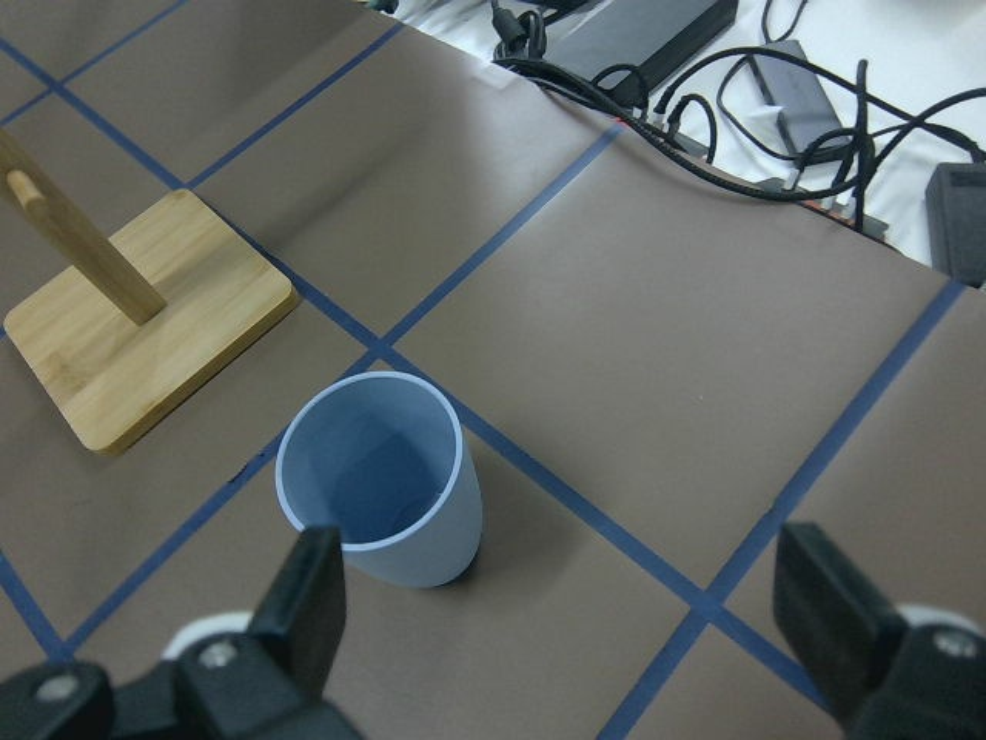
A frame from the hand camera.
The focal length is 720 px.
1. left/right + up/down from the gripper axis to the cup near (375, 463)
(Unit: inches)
3.2 to the left; 2.0 down
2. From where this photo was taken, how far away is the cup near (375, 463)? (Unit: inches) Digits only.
14.1
